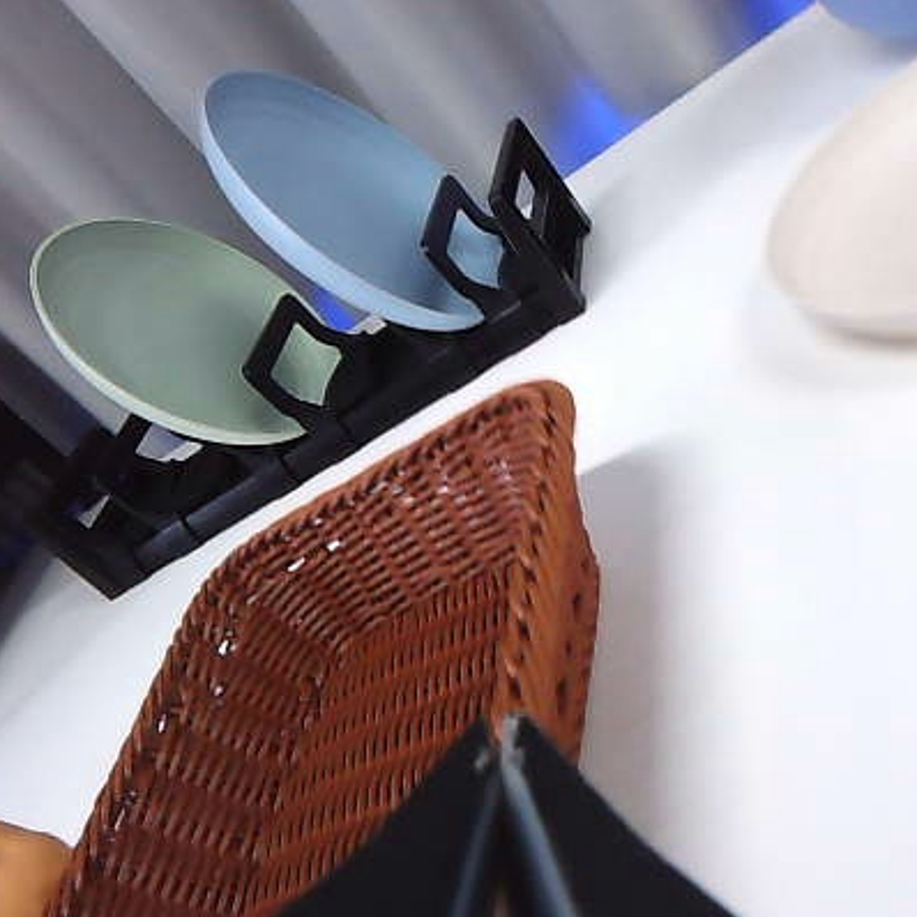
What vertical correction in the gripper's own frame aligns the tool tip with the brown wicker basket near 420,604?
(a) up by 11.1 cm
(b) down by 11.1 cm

(b)

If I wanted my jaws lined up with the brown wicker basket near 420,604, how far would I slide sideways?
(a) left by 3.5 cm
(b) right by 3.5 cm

(a)

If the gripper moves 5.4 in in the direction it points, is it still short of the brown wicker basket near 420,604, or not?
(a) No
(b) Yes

(b)

